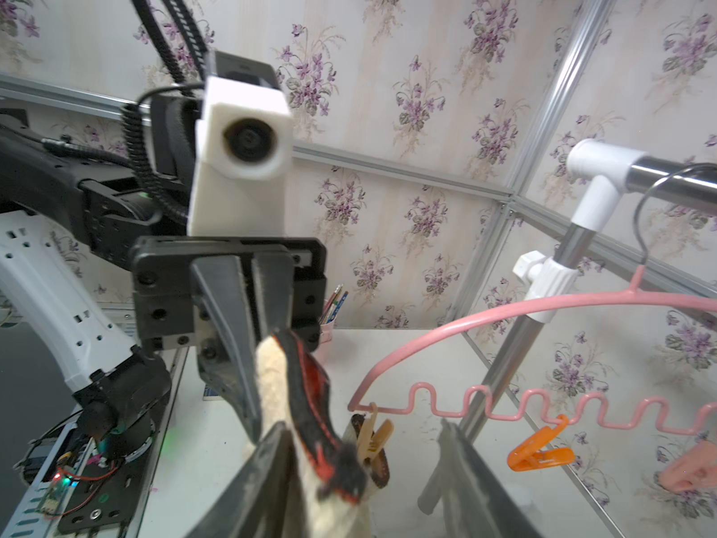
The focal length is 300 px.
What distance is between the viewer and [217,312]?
13.2cm

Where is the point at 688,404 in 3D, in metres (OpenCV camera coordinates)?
(0.541, 0.207, 0.492)

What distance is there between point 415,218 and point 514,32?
1.344 ft

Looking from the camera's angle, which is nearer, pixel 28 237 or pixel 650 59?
pixel 28 237

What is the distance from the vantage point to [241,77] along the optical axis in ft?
0.448

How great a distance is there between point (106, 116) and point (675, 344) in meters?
1.005

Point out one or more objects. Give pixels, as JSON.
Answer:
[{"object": "beige peg", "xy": [374, 438]}]

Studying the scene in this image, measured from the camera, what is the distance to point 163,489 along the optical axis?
1.333ft

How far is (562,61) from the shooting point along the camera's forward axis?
666 millimetres

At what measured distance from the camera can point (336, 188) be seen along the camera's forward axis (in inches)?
26.87

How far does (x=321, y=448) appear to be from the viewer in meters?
0.078

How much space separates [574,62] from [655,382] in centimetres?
61.8

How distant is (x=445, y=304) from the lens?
3.097 feet

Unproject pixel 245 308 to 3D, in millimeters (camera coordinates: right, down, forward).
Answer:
(-51, 17, 135)

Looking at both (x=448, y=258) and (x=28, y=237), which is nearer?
(x=28, y=237)

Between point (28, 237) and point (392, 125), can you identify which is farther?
point (392, 125)

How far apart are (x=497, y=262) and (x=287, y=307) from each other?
82.2 centimetres

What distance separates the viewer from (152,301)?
0.147 metres
